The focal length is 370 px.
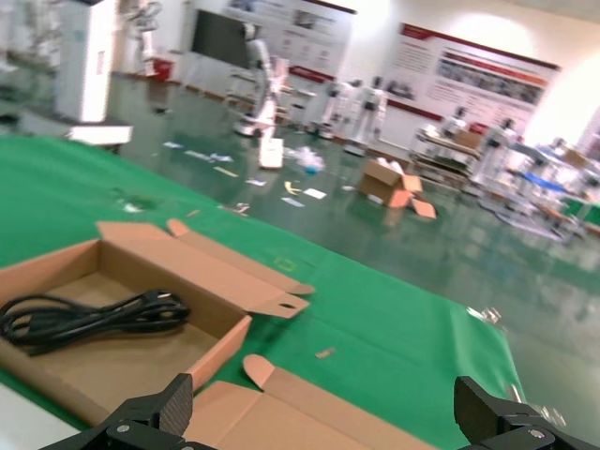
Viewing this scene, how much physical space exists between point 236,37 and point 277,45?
708 millimetres

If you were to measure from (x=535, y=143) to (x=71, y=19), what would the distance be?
249.04 inches

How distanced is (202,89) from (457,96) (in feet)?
14.70

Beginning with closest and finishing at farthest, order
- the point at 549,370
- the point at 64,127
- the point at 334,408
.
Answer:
the point at 334,408
the point at 549,370
the point at 64,127

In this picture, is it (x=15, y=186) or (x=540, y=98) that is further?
(x=540, y=98)

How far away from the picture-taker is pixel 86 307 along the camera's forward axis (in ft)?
1.34

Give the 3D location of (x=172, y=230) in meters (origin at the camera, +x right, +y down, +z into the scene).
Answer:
(-0.241, 0.005, 0.681)

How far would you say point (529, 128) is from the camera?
19.144ft

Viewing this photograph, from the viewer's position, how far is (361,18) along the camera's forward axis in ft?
19.95

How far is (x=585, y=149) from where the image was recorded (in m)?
5.68

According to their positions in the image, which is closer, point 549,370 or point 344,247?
point 549,370

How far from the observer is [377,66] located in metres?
6.19

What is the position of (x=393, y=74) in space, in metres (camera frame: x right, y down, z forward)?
(1.535, -2.573, 6.150)

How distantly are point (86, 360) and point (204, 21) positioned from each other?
7.29m

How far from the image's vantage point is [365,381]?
48.2 centimetres

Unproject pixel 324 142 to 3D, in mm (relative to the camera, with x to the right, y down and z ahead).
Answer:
(401, -1483, 6454)

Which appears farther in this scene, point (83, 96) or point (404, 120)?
point (404, 120)

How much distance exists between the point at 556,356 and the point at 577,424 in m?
0.69

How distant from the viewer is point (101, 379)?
1.190 feet

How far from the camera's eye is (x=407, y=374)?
20.53 inches

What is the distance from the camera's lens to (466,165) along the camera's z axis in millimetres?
6069

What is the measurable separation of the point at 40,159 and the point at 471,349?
961 millimetres

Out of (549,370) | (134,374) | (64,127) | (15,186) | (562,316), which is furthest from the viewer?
(562,316)
